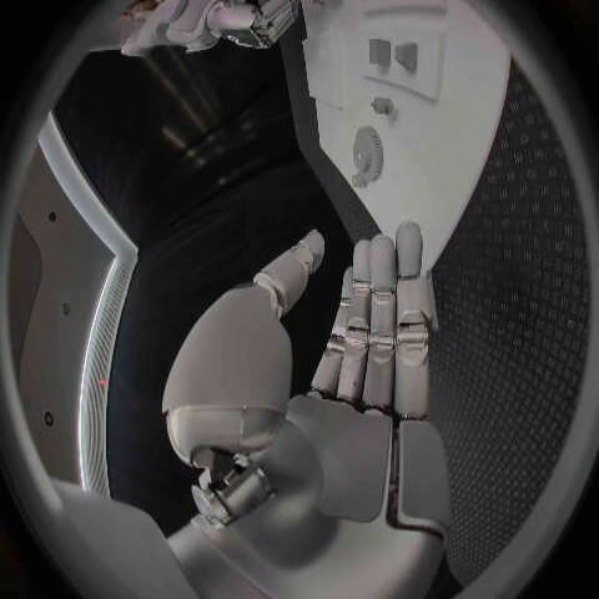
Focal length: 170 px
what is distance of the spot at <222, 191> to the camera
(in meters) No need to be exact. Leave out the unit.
1.25
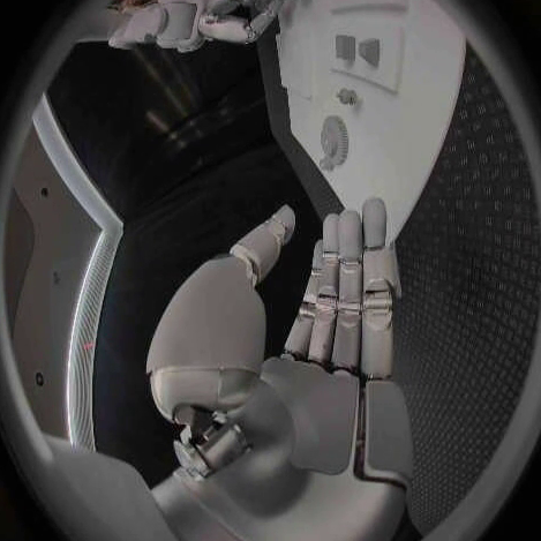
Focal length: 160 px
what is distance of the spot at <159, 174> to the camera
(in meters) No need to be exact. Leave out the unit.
1.14
